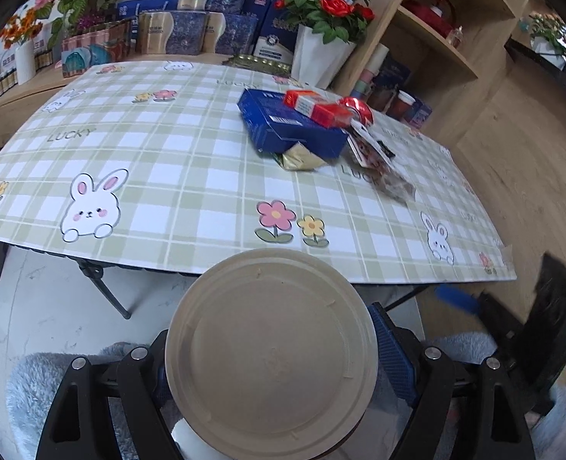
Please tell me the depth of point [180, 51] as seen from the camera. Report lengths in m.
0.560 m from the camera.
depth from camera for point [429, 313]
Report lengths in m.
Its depth is about 0.799 m.
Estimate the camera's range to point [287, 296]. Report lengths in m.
0.091 m, roughly.
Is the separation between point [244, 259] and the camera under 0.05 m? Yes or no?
No.
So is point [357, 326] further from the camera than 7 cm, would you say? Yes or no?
Yes.
